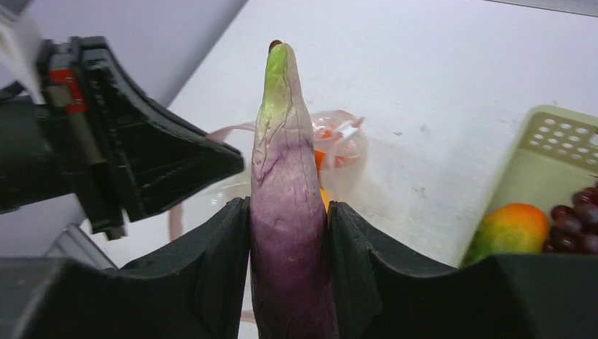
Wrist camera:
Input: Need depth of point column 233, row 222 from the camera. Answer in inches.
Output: around 4.4 in
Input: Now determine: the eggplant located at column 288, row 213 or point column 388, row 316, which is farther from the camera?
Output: the eggplant located at column 288, row 213
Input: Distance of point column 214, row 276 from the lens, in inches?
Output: around 3.4 in
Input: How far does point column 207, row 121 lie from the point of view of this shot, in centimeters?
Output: around 60.5 cm
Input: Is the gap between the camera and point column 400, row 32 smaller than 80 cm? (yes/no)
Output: yes
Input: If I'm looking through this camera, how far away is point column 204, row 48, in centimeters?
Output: around 69.7 cm
